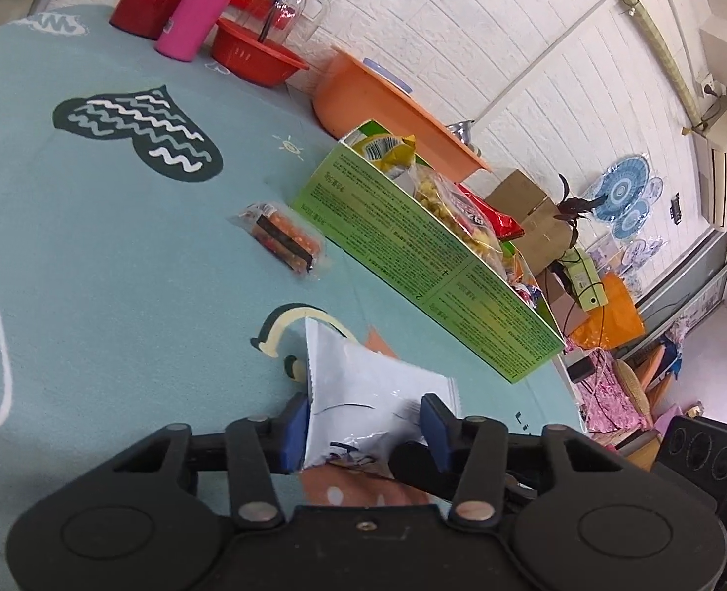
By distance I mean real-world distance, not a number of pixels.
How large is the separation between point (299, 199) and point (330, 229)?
3.4 centimetres

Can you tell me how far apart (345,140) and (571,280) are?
101.2 centimetres

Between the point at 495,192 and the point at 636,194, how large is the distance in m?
0.702

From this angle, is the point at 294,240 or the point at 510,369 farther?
the point at 510,369

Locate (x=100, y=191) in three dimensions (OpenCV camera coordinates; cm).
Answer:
(-14.6, -6.0, 16.0)

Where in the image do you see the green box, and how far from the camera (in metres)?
(420,255), 0.283 metres

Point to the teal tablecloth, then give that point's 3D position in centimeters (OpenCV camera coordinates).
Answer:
[86,255], at (-12.7, -2.1, 13.3)

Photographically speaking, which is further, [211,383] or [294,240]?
[294,240]

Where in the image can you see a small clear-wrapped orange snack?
(284, 237)

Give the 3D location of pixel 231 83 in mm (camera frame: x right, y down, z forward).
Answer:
(-177, -288, 413)

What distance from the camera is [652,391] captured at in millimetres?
2425

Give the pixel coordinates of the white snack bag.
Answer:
[367,399]

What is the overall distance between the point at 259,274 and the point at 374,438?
117 mm

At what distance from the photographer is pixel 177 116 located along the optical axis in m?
0.267

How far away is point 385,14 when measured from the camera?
55.2cm

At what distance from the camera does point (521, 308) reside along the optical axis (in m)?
0.294

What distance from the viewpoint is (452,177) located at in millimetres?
588

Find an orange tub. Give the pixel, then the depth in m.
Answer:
(377, 106), 0.471 m

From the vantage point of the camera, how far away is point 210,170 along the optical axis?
0.245 meters

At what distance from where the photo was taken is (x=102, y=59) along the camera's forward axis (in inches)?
9.90

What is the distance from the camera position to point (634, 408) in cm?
145.0

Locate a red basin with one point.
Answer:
(253, 63)

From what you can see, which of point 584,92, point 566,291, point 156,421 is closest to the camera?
point 156,421
